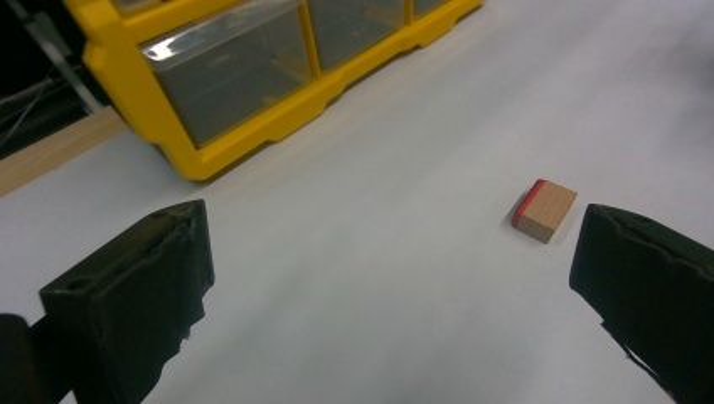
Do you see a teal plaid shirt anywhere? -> no
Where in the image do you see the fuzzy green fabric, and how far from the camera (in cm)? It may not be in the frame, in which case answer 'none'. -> none
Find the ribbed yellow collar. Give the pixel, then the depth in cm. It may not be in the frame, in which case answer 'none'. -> none
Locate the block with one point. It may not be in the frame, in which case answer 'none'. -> (546, 209)
